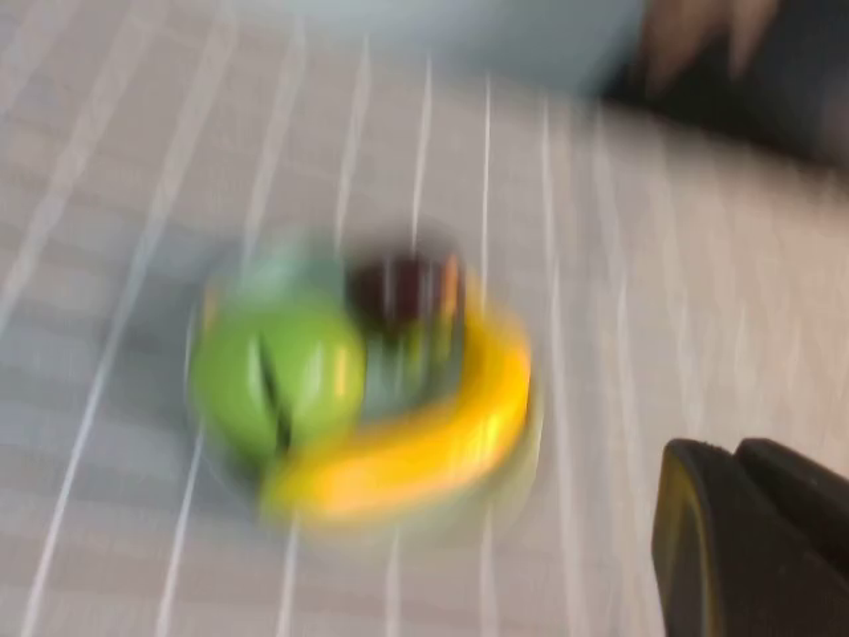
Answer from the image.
the green fruit at pixel [279, 370] physical width: 80 millimeters
